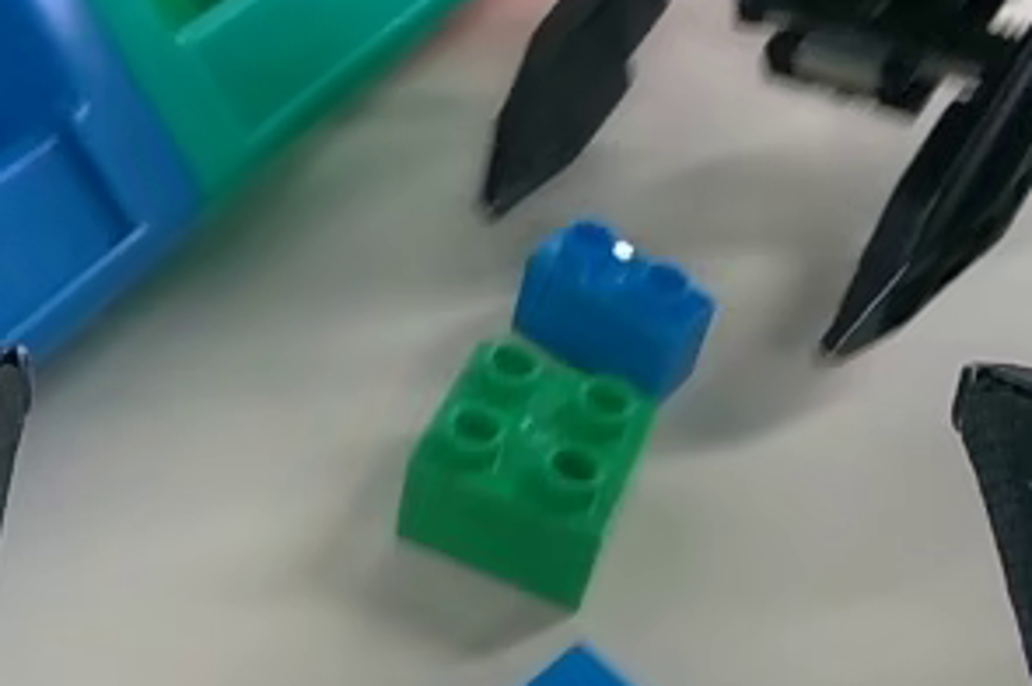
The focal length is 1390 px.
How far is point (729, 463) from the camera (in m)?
0.242
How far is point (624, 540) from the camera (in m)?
0.229
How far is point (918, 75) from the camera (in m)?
0.282
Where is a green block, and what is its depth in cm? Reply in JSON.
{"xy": [519, 470], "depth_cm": 21.6}
